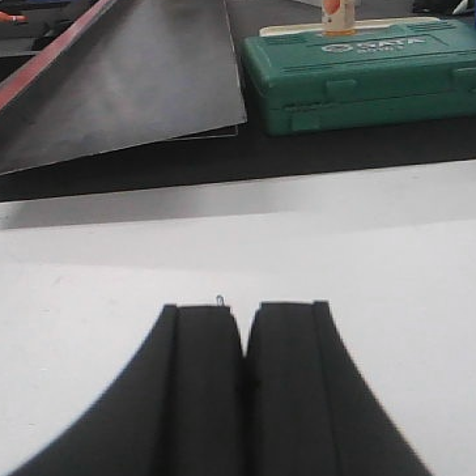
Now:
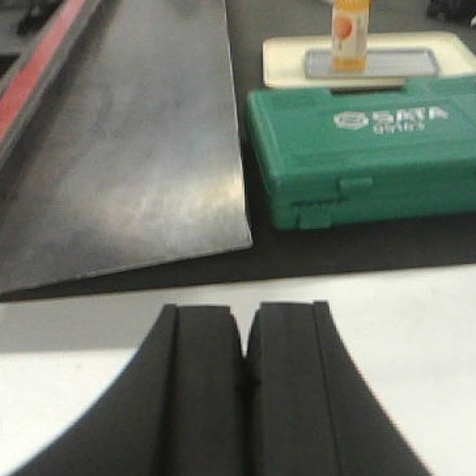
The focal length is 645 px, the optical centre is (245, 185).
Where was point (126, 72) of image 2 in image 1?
[133, 50]
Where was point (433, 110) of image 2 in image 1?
[412, 39]
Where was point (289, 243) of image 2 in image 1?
[283, 146]
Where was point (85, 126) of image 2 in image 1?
[96, 80]
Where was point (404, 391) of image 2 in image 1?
[386, 235]
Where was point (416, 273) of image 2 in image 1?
[399, 167]
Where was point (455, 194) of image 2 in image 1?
[432, 97]
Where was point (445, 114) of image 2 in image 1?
[422, 41]
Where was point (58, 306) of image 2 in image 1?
[72, 199]
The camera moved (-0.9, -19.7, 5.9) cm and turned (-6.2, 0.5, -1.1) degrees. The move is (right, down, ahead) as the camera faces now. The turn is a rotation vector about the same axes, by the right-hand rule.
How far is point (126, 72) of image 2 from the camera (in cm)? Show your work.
Same point in image 1: (133, 50)
Lens distortion: small
Corrected for the turn = (133, 50) rotated by (6.2, -0.5, 1.1) degrees = (127, -27)
Shift in y = -27 - 72 = -99 px
Pixels from centre = -27 - 185 = -212 px
Depth = (focal length * move down - pixels from centre * move ahead) / shift = (645 * (-19.7) - (-212) * 5.9) / (-99) = (-12706.5 - (-1250.8)) / (-99) = -11455.7 / (-99) = 115.7 cm
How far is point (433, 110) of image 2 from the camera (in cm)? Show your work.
Same point in image 1: (412, 39)
Lens distortion: small
Corrected for the turn = (412, 39) rotated by (6.2, -0.5, 1.1) degrees = (415, -33)
Shift in y = -33 - 110 = -143 px
Pixels from centre = -33 - 185 = -218 px
Depth = (focal length * move down - pixels from centre * move ahead) / shift = (645 * (-19.7) - (-218) * 5.9) / (-143) = (-12706.5 - (-1286.2)) / (-143) = -11420.3 / (-143) = 79.9 cm
